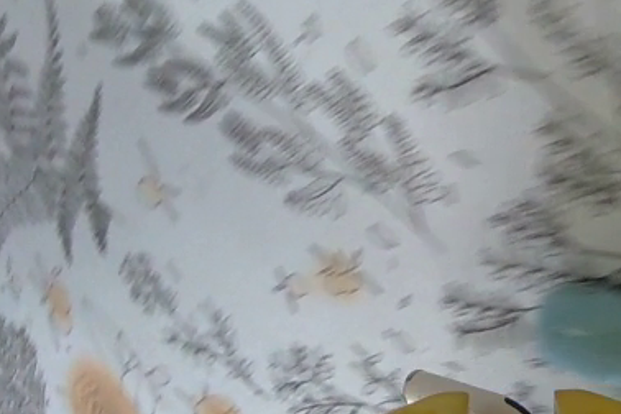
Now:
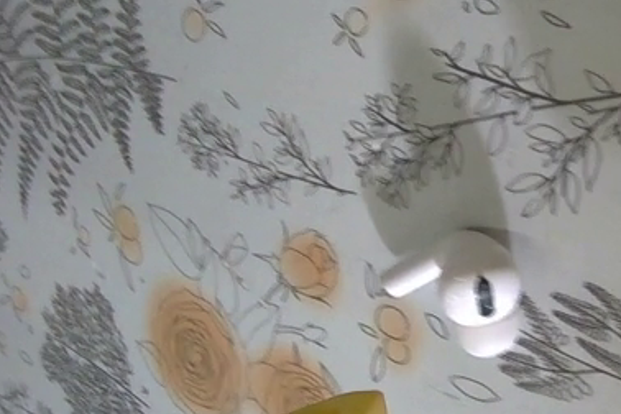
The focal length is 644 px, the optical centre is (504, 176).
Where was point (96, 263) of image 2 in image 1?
[25, 310]
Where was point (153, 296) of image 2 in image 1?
[77, 364]
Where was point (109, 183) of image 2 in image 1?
[47, 259]
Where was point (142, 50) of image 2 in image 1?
[96, 178]
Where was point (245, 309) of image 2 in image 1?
out of view
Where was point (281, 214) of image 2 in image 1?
[204, 375]
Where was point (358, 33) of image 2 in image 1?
[297, 295]
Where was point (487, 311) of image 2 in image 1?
moved
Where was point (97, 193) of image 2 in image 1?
[34, 260]
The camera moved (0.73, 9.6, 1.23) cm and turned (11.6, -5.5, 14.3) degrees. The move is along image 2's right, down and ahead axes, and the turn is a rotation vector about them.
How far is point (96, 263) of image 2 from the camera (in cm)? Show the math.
In image 1: (25, 310)
Lens distortion: too large to triangulate
Depth by eye ~ 19.6 cm
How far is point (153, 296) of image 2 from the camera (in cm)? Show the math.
In image 1: (77, 364)
Lens distortion: small
Corrected for the turn = (77, 364) rotated by (-11.6, 5.5, -14.3) degrees = (201, 601)
Disparity in y = 601 - 296 = 305 px
Pixels from centre = 601 - 176 = 425 px
Depth = (focal length * move down - pixels from centre * move ahead) / disparity = (644 * 9.6 - 425 * 1.23) / 305 = (6182.4 - 522.75) / 305 = 5659.65 / 305 = 18.6 cm
